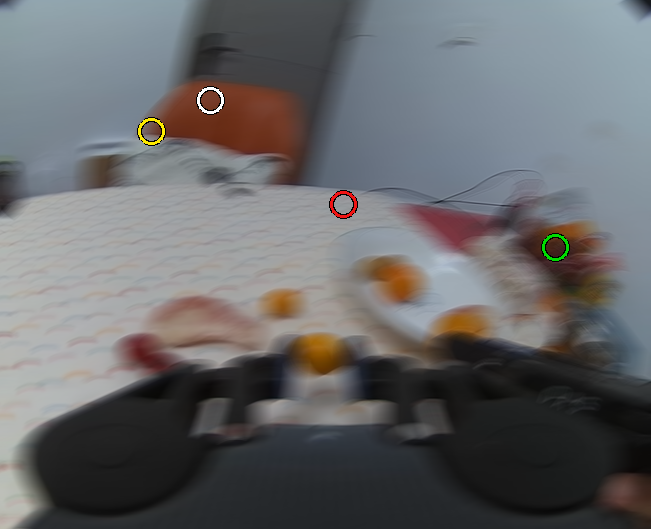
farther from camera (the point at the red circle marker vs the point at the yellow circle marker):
The point at the yellow circle marker.
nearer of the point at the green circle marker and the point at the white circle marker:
The point at the green circle marker.
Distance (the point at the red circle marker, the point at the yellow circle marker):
639 mm.
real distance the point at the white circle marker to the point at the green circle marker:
1067 mm.
